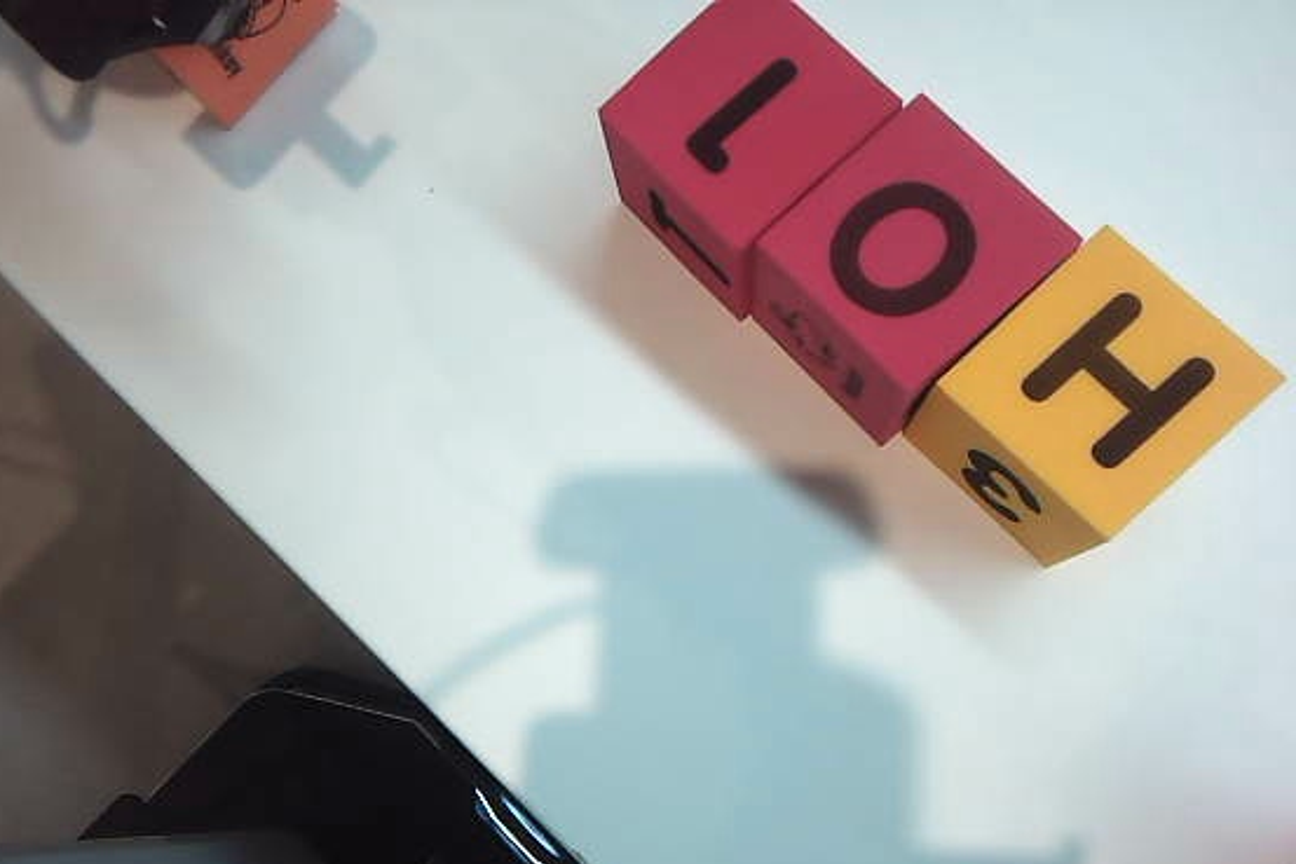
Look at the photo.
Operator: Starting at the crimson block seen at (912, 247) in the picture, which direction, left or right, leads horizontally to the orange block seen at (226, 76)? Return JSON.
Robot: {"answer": "left"}
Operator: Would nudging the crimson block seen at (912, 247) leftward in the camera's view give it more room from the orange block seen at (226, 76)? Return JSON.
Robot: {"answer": "no"}
